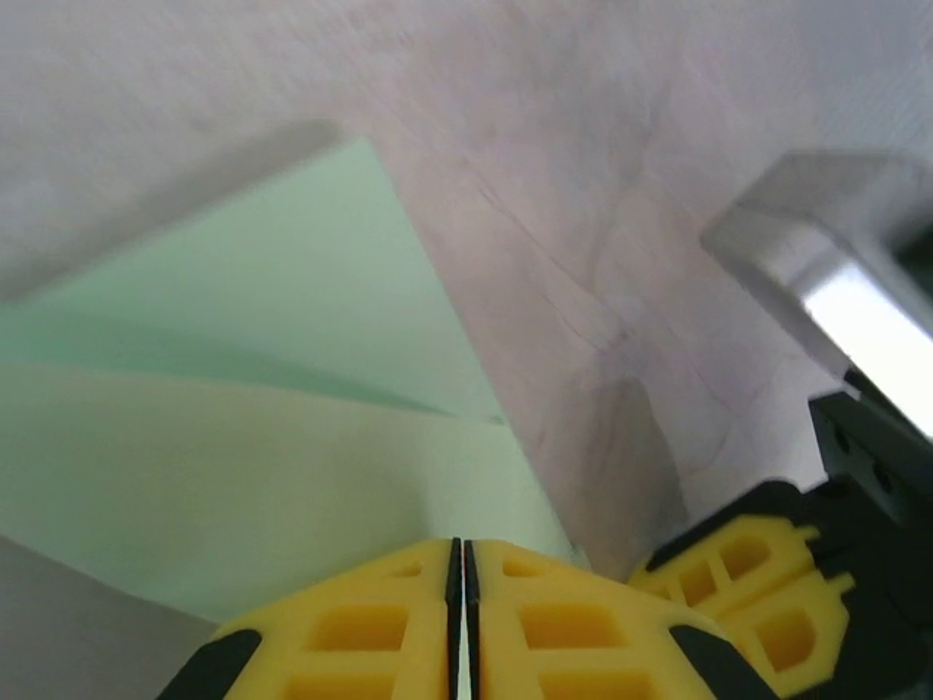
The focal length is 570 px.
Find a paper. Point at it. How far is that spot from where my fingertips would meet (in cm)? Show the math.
Where the fingertips would meet: pixel (463, 568), depth ≈ 9.3 cm
Paper: pixel (248, 409), depth ≈ 8.7 cm
Ahead = object depth - fingertip depth = 8.7 - 9.3 = -0.6 cm
Right of the fingertips ≈ -3.3 cm
Down from the fingertips ≈ -2.7 cm
Total distance = sqrt(ahead^2 + right^2 + down^2) = sqrt((-0.6)^2 + (-3.3)^2 + (-2.7)^2) = 4.3 cm
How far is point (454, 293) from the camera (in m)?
0.109
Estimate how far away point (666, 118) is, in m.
0.150
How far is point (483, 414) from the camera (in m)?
0.114
